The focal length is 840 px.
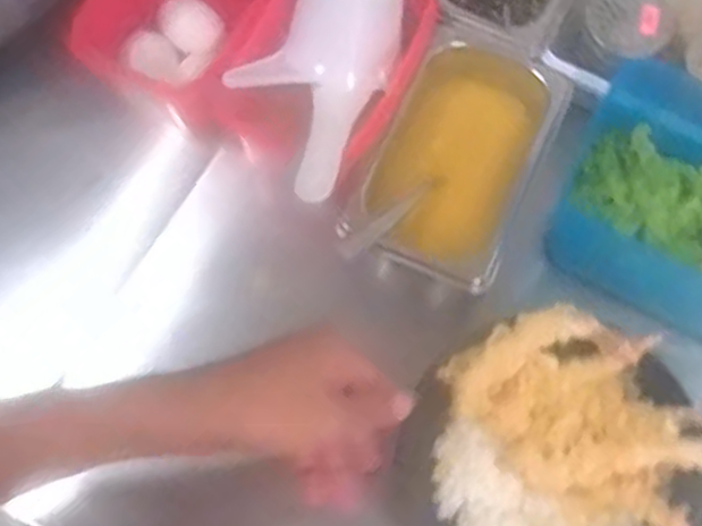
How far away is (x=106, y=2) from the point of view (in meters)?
0.607

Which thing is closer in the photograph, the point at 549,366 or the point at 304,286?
the point at 549,366

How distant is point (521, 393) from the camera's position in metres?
0.501

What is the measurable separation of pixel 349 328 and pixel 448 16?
24.6 cm

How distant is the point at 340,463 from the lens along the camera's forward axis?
0.479 meters

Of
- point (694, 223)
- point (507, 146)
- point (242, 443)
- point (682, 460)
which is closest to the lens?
point (242, 443)

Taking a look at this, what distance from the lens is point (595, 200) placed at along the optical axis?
0.553m

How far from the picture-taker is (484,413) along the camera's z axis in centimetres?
49.6

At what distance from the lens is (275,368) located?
0.420 metres

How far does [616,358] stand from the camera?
503mm

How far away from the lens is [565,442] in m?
0.492

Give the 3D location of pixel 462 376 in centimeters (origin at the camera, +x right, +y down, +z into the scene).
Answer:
(6.7, 6.9, 50.2)

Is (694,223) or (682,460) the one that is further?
(694,223)

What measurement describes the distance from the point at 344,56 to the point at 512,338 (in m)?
0.225

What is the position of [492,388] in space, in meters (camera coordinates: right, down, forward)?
(0.085, 0.076, 0.498)

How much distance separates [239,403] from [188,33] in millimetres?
318

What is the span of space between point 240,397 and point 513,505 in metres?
0.204

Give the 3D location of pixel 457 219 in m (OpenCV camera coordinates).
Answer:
(0.077, -0.031, 0.601)

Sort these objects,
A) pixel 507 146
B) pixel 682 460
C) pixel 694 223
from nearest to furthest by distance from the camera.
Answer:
pixel 682 460, pixel 694 223, pixel 507 146

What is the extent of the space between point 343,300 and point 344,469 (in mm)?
203

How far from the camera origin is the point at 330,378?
42.5cm

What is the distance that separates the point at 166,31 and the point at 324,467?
330 millimetres
